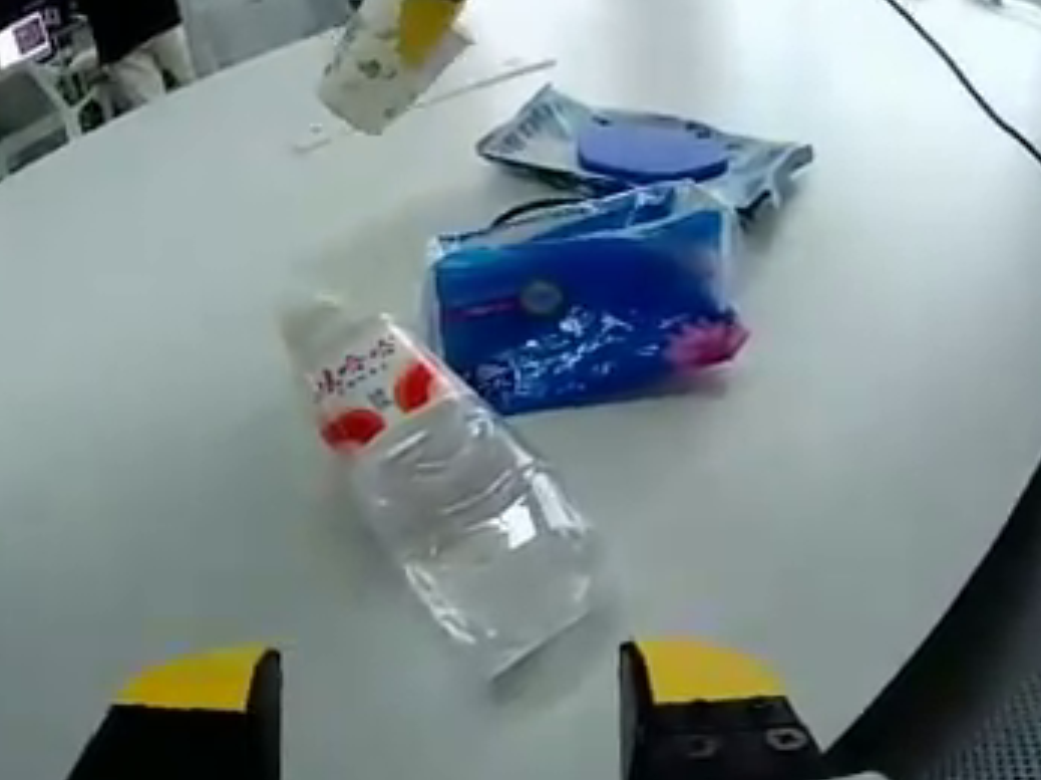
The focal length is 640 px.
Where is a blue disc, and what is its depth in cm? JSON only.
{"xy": [633, 152], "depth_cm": 40.4}
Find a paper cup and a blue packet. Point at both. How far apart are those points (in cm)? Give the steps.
Paper cup: at (365, 82), depth ≈ 32.8 cm
Blue packet: at (588, 302), depth ≈ 27.0 cm
Difference across the image ≈ 16.9 cm
Depth difference = 32.8 - 27.0 = 5.8 cm
Total distance = sqrt(difference across the image^2 + depth difference^2) = sqrt(16.9^2 + 5.8^2) = 17.9 cm
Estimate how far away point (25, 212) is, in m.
0.676
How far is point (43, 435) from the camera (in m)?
0.321
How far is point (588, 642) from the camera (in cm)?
18.5
